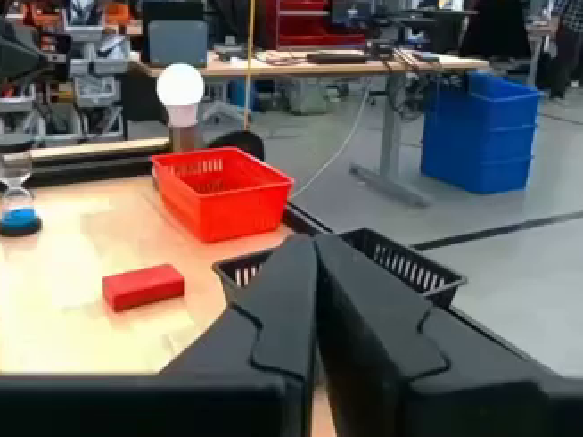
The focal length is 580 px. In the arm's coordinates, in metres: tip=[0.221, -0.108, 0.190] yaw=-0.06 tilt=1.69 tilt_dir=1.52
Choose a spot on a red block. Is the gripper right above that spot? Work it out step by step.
Red block: at (131, 289)
Going straight down, the gripper lands: below the picture
Offset right in the picture ≈ -0.105 m
Offset up in the picture ≈ 0.324 m
Picture right, in the arm's axes = (cos(yaw), sin(yaw)) = (cos(-0.06), sin(-0.06)) = (0.998, -0.060)
Picture up, in the arm's axes = (-sin(yaw), cos(yaw)) = (0.060, 0.998)
Move = offset right × picture right + offset up × picture up = -0.105 × (0.998, -0.060) + 0.324 × (0.060, 0.998) = (-0.085, 0.330) m
Target = tip + move = (0.221, -0.108) + (-0.085, 0.330) = (0.136, 0.222) m
Distance to move = √((-0.085)² + 0.330²) = 0.341 m
Lined up (within 0.02 m)? 0.341 ≥ 0.02, so no
